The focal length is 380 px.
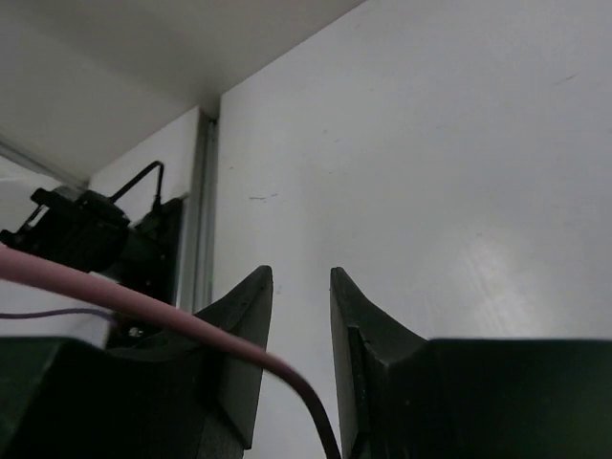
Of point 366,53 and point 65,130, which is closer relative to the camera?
point 366,53

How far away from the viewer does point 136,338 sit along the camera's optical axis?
16.42 inches

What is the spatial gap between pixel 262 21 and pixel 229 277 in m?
0.37

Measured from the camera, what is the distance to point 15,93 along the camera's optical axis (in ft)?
1.85

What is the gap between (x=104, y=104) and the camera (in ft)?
1.96

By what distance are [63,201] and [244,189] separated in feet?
0.62

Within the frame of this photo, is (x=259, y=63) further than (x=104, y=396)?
Yes

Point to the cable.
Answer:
(144, 301)

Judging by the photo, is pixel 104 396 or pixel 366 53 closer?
pixel 104 396

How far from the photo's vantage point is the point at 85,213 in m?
0.35

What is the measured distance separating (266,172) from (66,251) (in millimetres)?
224

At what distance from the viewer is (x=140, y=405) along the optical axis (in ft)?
0.15

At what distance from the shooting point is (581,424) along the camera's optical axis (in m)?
0.03

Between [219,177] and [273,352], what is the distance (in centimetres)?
27.3

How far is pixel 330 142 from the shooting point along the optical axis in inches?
16.55

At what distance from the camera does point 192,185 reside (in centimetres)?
51.1

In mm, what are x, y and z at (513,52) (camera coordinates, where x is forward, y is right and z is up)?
(345, 185, 162)

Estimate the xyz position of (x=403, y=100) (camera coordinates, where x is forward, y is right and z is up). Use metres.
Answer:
(0.391, 0.093, 0.131)
